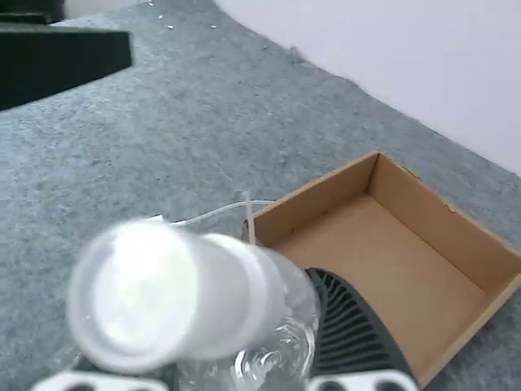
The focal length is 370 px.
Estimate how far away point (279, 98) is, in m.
0.478
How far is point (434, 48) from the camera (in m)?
0.423
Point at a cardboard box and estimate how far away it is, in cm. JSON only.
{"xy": [321, 204], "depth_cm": 33.9}
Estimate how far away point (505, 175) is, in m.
0.423
